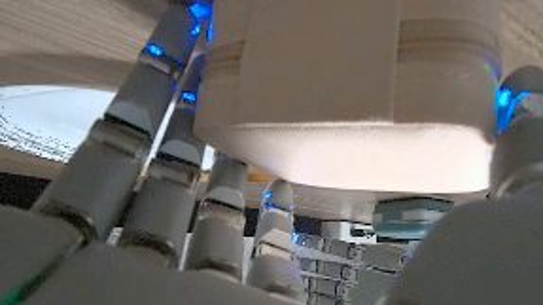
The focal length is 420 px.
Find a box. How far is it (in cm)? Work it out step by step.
Location: (349, 65)
Opposite edges: (205, 70), (500, 70)
Span in pixels = 500 − 205 = 295 px
Physical span ≈ 8.1 cm
Depth = focal length × physical span / span in pixels = 420 × 8.1 / 295 = 11.5 cm
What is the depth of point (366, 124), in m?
0.10
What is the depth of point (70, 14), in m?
0.17
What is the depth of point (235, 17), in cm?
12.6
